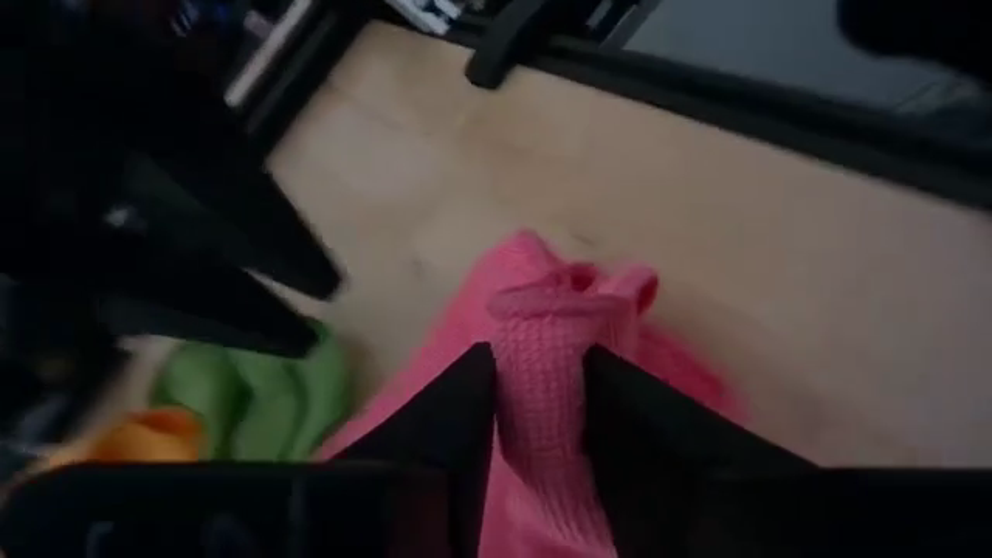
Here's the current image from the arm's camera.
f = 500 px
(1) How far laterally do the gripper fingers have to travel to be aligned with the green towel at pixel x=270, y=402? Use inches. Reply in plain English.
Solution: Measured sideways from the fingers, the position of the green towel at pixel x=270, y=402 is 4.3 in left.
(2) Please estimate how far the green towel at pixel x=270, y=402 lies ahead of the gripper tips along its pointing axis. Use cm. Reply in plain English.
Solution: To be level with the green towel at pixel x=270, y=402, the gripper must still advance 8.9 cm.
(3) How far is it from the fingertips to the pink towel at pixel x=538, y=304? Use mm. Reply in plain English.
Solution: The gap between the jaw tips and the pink towel at pixel x=538, y=304 is about 18 mm.
